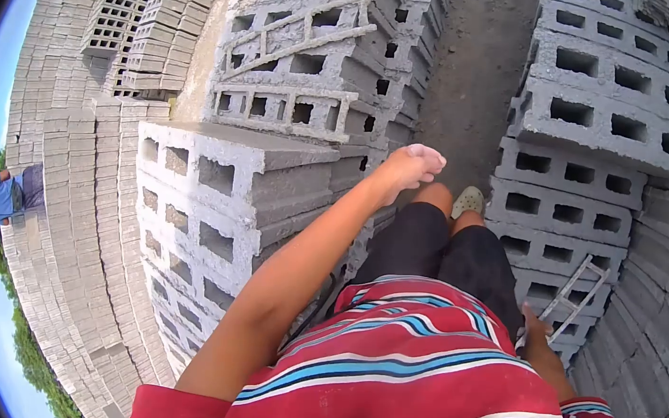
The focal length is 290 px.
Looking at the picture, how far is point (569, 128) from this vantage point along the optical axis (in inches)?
13.39

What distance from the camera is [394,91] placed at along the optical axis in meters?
0.646

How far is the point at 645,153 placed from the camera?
266 millimetres

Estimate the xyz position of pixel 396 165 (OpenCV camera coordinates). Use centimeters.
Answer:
(7.4, -5.3, 34.6)

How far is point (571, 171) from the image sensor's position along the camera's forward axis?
0.498 metres

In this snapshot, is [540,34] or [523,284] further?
[523,284]

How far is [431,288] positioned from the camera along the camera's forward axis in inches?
14.02

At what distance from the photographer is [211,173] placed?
1.383 ft

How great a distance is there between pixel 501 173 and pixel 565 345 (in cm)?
53.3

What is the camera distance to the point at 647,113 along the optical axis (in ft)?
0.835

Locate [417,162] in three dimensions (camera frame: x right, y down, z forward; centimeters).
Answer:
(10.4, -5.9, 35.4)

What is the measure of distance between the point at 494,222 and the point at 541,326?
0.908 feet

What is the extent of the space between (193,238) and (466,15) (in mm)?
1194

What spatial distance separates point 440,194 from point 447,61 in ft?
2.255

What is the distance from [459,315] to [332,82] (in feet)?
1.407

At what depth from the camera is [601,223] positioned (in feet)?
1.556

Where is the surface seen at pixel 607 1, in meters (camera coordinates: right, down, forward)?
(0.648, -0.571, 0.351)

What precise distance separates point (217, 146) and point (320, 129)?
0.203 meters

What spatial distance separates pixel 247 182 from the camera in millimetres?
342

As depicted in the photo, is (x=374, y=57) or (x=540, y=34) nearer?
(x=540, y=34)

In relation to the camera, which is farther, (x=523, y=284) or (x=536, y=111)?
(x=523, y=284)
